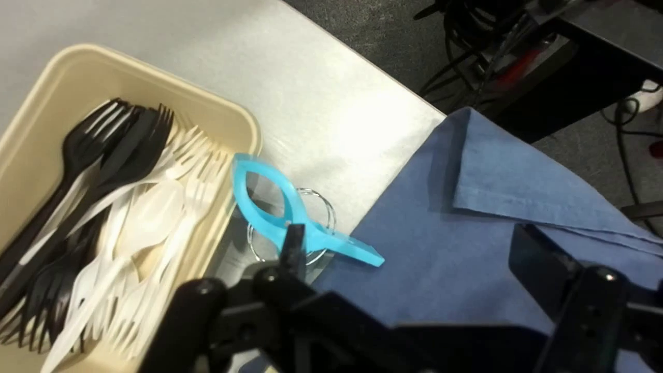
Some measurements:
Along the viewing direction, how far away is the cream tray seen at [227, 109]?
~24.4 cm

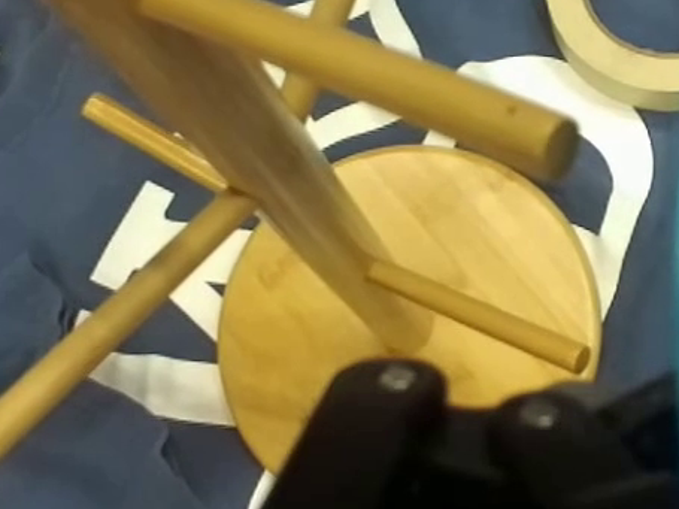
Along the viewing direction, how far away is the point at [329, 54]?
~15.4 cm

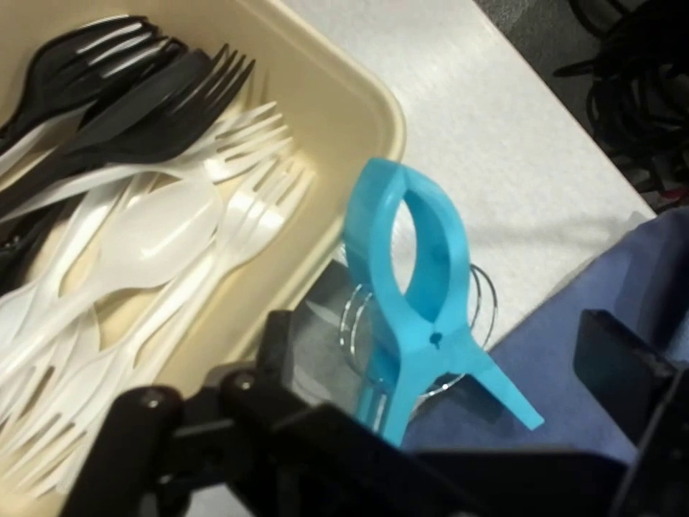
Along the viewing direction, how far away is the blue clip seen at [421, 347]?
~16.8 cm

